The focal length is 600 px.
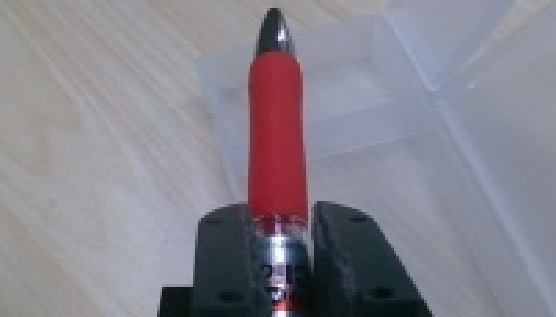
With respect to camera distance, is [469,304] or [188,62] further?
[188,62]

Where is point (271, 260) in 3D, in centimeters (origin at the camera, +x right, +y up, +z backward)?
(-0.1, -1.6, -9.5)

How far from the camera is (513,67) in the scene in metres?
0.21

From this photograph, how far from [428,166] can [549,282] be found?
5.3 centimetres

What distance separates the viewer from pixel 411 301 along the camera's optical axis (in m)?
0.07

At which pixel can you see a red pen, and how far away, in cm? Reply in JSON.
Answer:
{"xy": [276, 139], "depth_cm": 11.5}

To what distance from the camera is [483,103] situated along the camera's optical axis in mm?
223

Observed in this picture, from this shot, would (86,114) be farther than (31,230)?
Yes

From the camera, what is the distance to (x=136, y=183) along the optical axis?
211 millimetres

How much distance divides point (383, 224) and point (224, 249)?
120 mm

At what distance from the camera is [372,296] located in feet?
0.25

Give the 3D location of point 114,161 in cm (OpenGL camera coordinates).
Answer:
(-6.0, -0.1, -21.7)

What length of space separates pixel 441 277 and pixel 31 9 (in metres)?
0.21

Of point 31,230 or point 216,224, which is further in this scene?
point 31,230

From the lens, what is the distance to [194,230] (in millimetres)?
199

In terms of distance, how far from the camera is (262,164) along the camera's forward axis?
0.11 m

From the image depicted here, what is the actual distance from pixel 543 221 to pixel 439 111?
0.05 m

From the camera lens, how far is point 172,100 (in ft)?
0.77
